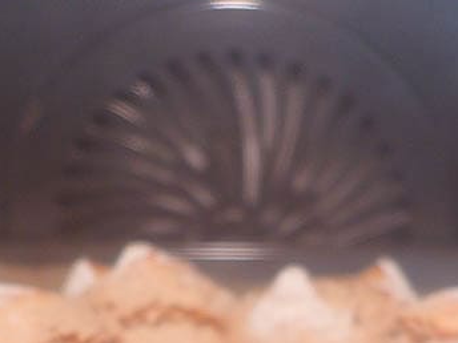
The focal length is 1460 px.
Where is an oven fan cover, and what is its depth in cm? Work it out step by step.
Position in the image: (230, 134)
Edge pixels: (27, 126), (426, 142)
Size in the image = sqrt((426 - 27)**2 + (142 - 126)**2) = 399 px
Real size ~ 18.4 cm
Distance from the camera = focal length * real size / size in the image = 1460 * 18.4 / 399 = 67.3 cm
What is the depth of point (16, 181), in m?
0.679
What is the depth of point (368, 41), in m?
0.663
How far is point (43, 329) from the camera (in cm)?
57.5
